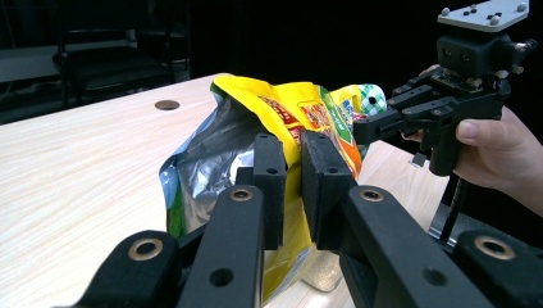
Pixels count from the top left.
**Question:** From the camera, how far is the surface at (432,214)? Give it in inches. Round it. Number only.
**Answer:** 16

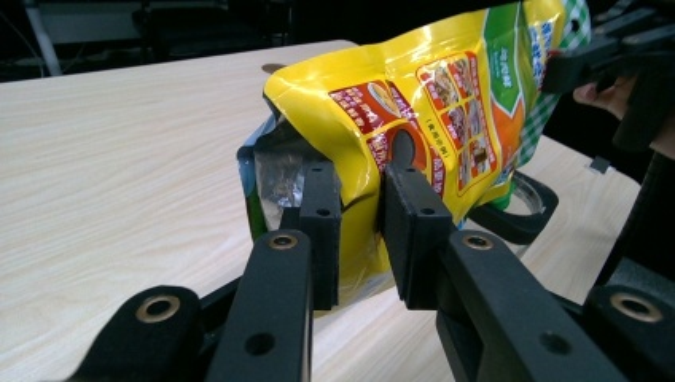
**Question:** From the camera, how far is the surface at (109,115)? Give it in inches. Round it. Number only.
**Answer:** 16

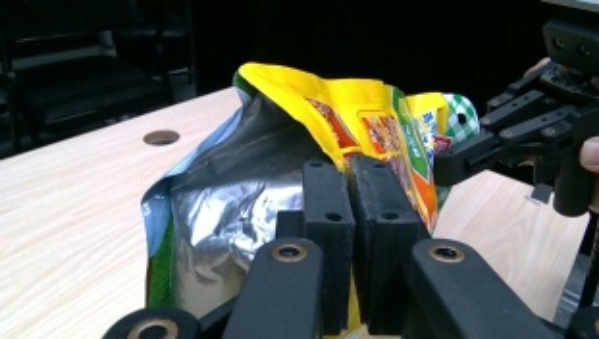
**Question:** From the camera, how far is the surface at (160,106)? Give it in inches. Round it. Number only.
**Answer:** 53

